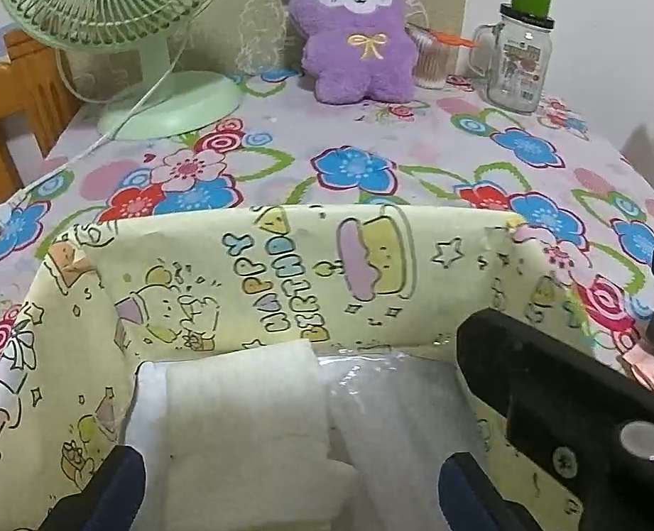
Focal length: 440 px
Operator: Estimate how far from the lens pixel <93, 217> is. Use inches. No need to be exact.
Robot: 13in.
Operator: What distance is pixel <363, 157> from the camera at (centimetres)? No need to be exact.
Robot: 39cm.
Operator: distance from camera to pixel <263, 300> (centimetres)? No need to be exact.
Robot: 18cm.
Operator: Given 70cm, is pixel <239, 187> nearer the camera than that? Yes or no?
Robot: Yes.
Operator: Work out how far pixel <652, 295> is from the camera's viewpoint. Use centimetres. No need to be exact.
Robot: 29cm.
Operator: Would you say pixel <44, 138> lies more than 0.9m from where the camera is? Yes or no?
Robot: No.
